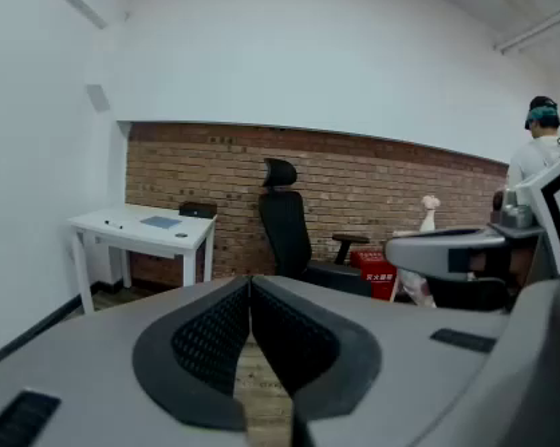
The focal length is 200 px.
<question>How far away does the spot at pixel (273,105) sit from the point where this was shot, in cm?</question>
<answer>The spot at pixel (273,105) sits about 117.7cm away.</answer>
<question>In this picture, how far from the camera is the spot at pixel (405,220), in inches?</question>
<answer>Approximately 65.5in.</answer>
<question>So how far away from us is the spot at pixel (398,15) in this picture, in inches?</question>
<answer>About 41.8in from the camera.</answer>
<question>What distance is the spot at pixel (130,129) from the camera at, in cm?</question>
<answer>Its depth is about 122.0cm.</answer>
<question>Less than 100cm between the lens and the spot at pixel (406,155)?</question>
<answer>No.</answer>
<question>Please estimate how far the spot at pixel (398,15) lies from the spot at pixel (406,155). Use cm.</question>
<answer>Somewhere around 123.6cm.</answer>
